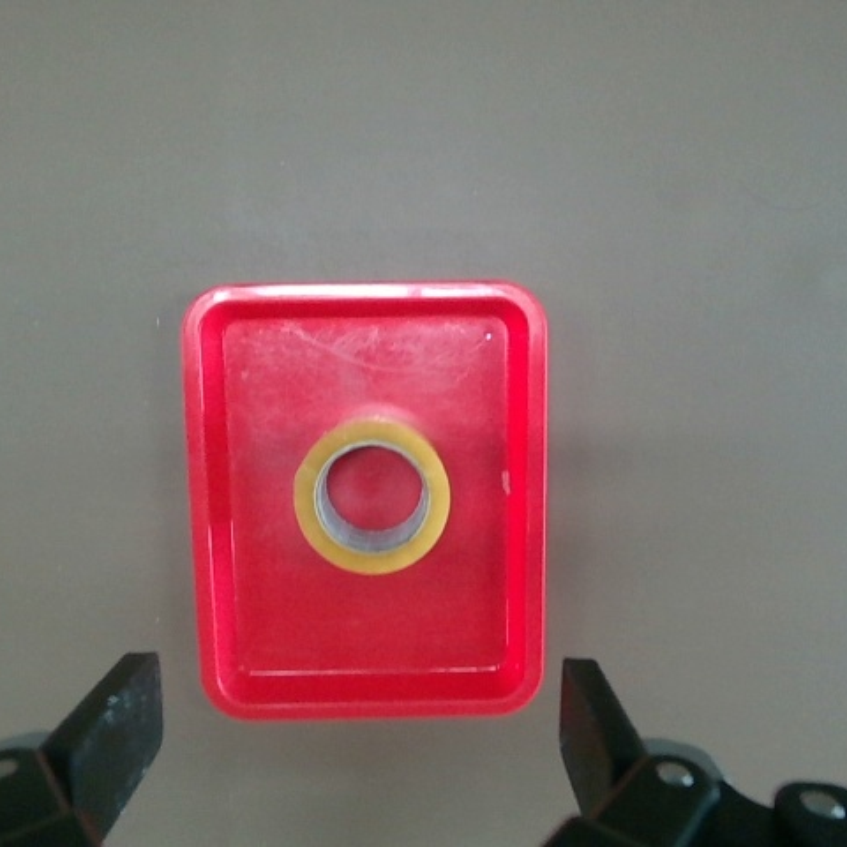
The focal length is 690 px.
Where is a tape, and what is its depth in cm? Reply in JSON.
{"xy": [362, 551], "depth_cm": 49.7}
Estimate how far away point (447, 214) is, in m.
0.513
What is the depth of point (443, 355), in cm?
52.5
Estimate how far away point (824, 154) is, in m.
0.511
